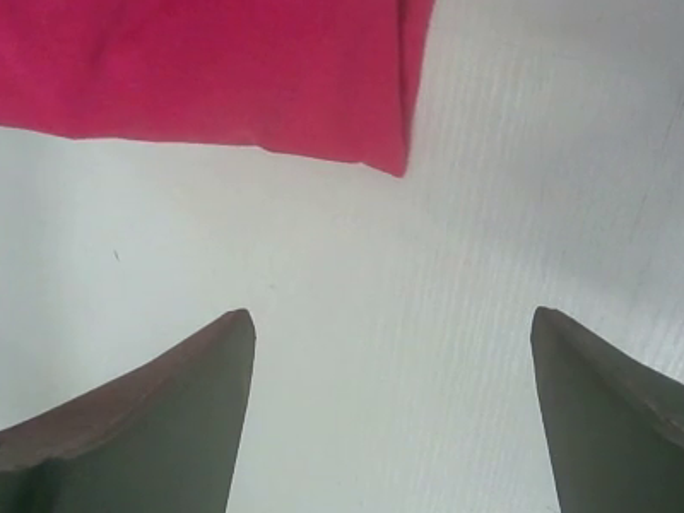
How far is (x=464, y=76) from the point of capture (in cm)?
25.7

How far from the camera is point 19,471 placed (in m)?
0.064

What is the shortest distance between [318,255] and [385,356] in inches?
2.29

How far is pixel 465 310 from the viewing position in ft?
0.919

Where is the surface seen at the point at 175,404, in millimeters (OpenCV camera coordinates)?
(-24, 21, 100)

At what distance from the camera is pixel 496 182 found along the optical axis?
25.9cm

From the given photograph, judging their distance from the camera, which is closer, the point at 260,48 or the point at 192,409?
the point at 192,409

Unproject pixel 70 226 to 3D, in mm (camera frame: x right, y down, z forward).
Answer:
(-177, -21, 452)

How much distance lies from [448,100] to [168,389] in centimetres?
19.7

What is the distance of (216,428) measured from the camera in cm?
12.1

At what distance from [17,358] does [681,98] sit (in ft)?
1.685

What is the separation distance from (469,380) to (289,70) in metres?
0.152

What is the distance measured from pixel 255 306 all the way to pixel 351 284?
0.068 metres

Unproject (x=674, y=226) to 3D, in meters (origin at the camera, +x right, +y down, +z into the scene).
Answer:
(0.116, -0.011, 0.222)

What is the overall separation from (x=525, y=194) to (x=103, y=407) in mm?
196

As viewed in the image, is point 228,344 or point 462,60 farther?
point 462,60

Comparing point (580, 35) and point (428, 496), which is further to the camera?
point (428, 496)

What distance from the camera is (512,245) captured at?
261mm

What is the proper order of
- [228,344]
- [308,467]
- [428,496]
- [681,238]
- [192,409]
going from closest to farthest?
[192,409] → [228,344] → [681,238] → [428,496] → [308,467]

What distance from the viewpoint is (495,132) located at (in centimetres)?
25.5

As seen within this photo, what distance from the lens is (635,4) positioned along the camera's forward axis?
215 mm

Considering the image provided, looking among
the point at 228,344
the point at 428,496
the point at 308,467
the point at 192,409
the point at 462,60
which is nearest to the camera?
the point at 192,409

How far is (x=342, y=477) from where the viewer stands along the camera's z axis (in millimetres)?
350
